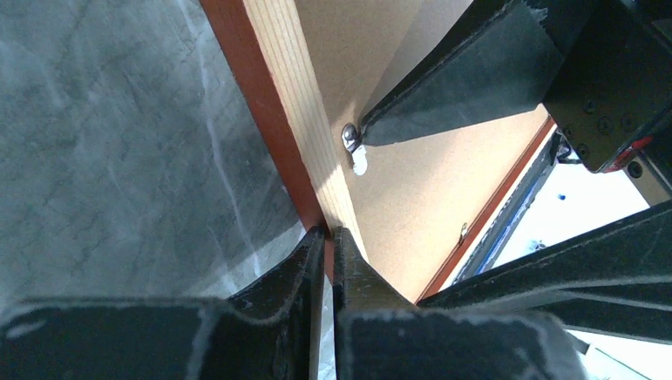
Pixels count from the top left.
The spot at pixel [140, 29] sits 0.085 meters from the camera.
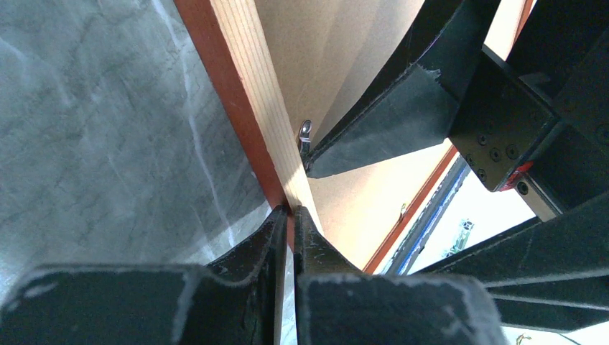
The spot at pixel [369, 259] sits 0.318 meters from the camera.
